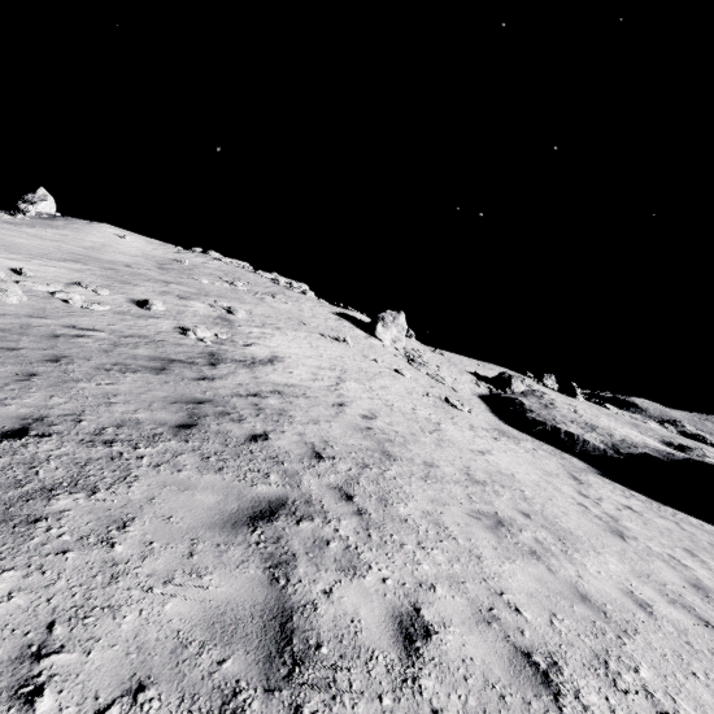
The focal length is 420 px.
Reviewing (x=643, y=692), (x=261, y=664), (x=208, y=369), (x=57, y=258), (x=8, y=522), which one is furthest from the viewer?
(x=57, y=258)

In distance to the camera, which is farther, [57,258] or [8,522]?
[57,258]

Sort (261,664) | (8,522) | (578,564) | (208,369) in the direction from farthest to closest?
(208,369), (578,564), (8,522), (261,664)

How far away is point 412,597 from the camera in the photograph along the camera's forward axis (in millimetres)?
3991

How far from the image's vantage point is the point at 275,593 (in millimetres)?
3458

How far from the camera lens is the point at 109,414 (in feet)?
20.1

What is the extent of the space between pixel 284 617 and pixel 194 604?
0.69 metres

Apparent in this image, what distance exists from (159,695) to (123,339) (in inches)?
460

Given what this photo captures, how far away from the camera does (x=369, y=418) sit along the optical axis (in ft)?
39.1

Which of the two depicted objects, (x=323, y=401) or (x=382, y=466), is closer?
(x=382, y=466)

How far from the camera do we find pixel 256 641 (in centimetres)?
293

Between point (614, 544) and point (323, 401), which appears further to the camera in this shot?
point (323, 401)

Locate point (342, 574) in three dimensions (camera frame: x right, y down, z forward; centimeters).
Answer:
(-15, 207, 400)

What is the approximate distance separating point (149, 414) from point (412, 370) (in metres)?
24.5

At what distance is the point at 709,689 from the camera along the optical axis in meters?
4.27

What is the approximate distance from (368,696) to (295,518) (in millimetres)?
2132

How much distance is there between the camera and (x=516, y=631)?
4.02 meters

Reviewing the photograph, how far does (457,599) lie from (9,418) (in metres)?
5.68

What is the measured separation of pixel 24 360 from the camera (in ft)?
25.2

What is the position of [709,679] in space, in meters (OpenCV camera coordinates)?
(3.55, 3.26, 4.46)

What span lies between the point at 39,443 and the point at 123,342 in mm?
8014

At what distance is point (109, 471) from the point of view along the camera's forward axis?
14.8ft

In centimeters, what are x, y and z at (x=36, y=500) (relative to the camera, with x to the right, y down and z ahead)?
(-291, 130, 366)
